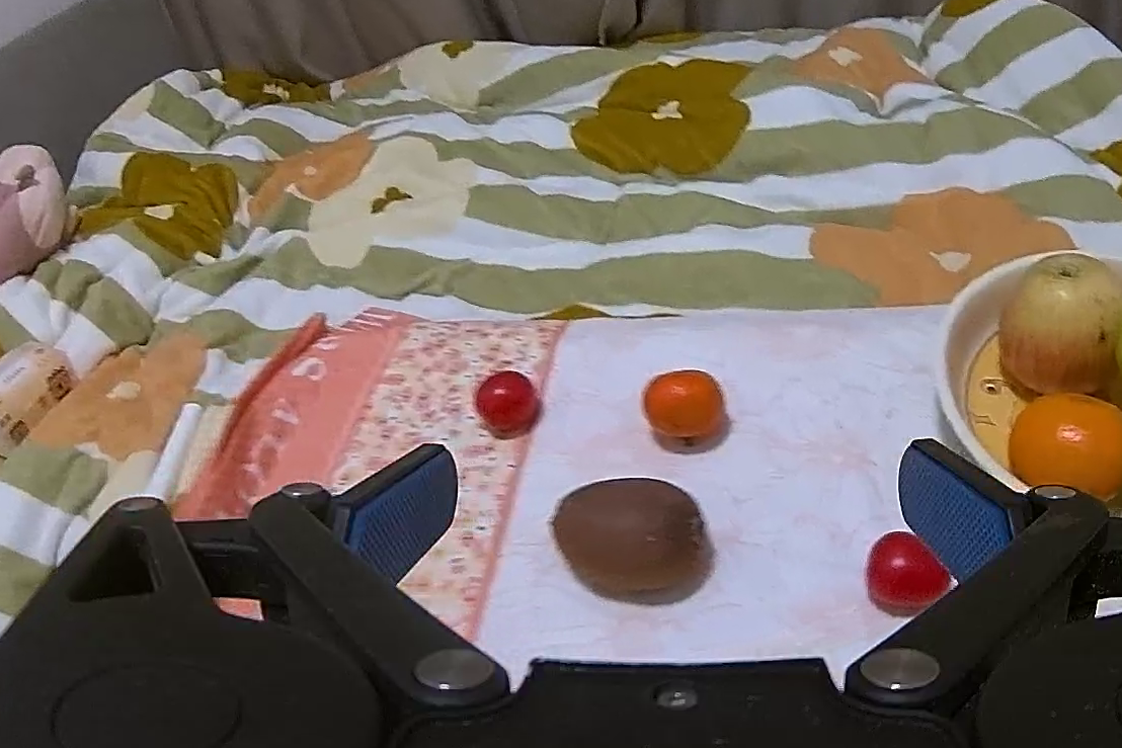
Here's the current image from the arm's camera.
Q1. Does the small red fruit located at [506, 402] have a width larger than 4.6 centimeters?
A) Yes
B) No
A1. B)

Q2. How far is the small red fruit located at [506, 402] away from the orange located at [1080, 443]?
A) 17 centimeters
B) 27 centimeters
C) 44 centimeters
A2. B)

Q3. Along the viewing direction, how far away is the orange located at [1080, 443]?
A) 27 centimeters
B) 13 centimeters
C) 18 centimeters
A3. A)

